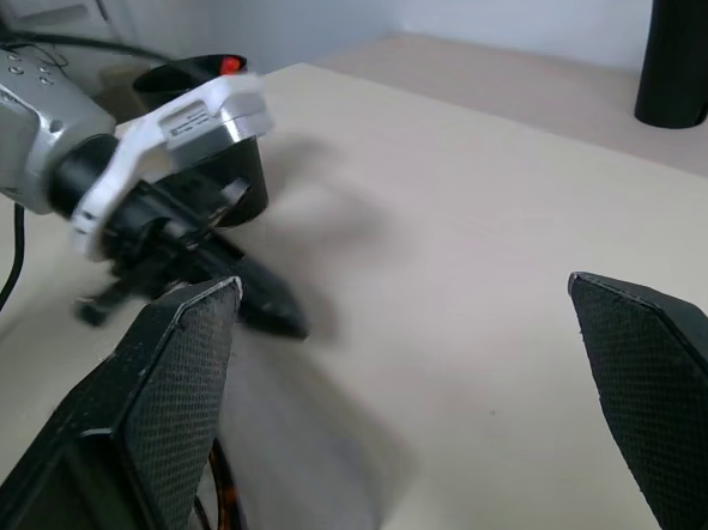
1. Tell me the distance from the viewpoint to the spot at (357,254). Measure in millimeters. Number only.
331
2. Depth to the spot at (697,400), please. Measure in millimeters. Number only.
62
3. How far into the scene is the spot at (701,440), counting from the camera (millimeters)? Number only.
61
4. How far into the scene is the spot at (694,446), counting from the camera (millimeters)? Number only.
63
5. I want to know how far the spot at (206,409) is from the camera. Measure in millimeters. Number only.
81
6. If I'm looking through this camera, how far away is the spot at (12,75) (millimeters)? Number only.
225
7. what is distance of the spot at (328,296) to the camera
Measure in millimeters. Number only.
301
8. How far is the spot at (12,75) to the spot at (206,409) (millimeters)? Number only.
231
